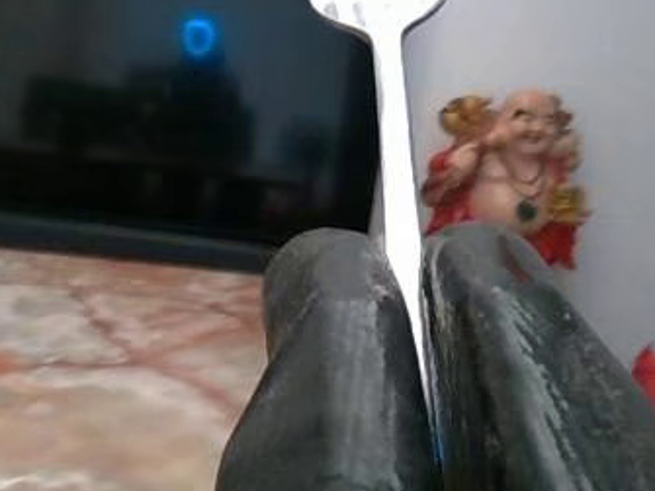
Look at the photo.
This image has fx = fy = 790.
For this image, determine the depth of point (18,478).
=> ~16.8in.
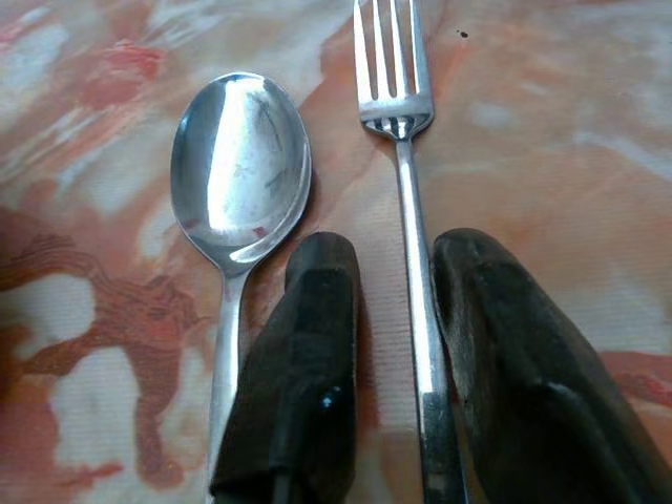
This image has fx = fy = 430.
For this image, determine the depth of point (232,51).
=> ~6.5in.
